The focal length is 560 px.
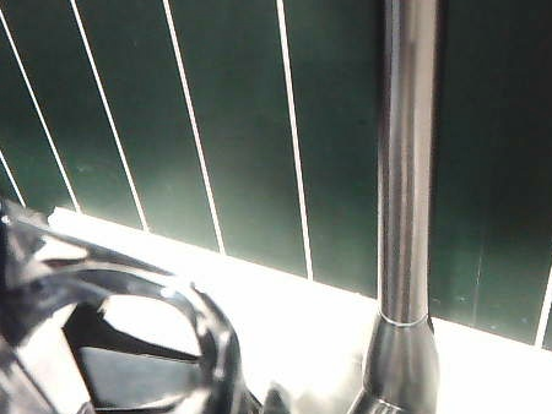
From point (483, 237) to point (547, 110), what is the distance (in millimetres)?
85

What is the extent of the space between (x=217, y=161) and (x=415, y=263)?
0.187 meters

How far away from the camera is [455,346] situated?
1.180 feet

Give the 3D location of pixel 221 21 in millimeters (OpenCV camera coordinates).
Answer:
(-31, -105, 314)

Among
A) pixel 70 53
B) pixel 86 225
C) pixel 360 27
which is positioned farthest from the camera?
pixel 86 225

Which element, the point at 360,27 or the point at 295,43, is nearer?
the point at 360,27

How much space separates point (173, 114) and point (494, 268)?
227mm

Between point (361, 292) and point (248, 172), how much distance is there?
11.5 cm

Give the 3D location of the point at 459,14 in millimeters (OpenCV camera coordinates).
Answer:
(83, -88, 248)

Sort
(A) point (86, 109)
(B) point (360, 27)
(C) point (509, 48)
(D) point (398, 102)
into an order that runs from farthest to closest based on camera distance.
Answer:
(A) point (86, 109) > (B) point (360, 27) > (C) point (509, 48) > (D) point (398, 102)

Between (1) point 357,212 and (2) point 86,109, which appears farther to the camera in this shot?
(2) point 86,109

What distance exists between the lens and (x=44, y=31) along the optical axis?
0.393 m

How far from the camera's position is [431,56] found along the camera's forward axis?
18.0 cm

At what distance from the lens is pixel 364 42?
27.8 cm

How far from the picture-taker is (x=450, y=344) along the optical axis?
0.361 m

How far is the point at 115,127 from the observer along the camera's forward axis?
1.369 ft

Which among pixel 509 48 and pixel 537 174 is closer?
pixel 509 48

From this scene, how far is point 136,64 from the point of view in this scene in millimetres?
367

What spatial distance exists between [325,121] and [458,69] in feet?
0.273

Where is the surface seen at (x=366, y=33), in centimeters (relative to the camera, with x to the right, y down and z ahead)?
(4.5, -8.7, 27.5)

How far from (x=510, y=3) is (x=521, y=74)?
3.3 centimetres

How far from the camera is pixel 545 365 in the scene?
0.335 m

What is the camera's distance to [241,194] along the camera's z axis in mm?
391
